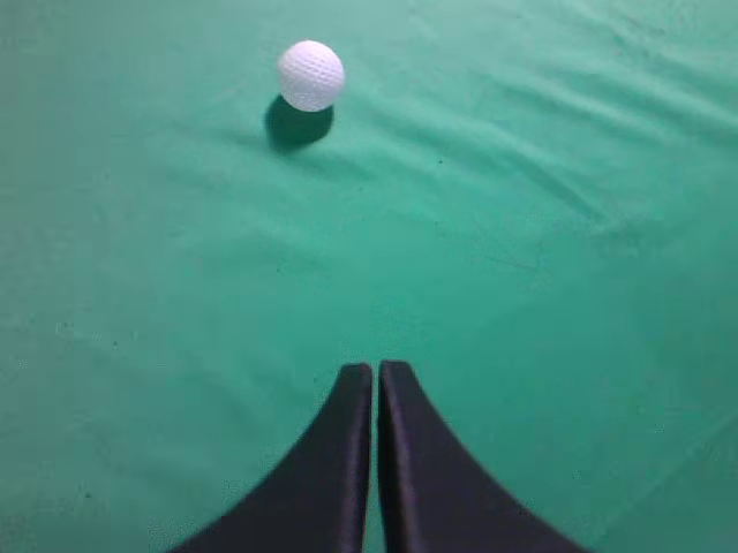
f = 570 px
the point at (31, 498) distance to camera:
27cm
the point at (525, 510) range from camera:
7cm
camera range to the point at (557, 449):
30cm
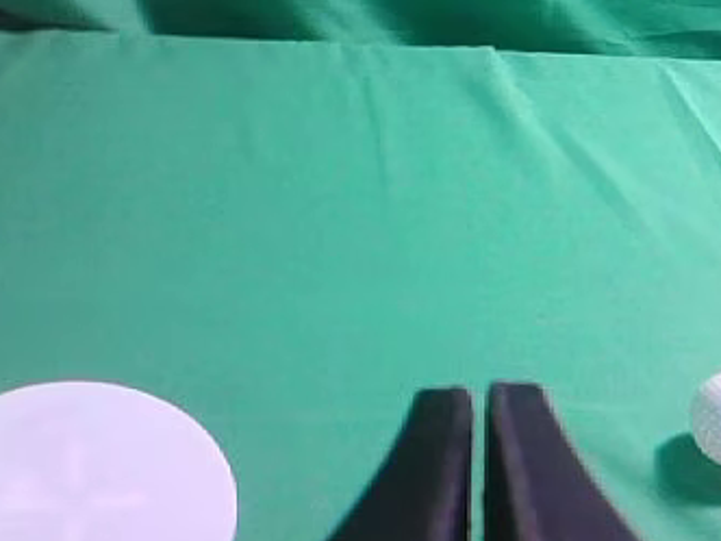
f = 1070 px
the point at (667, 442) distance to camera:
46cm
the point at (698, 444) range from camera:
45cm
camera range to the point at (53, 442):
43cm
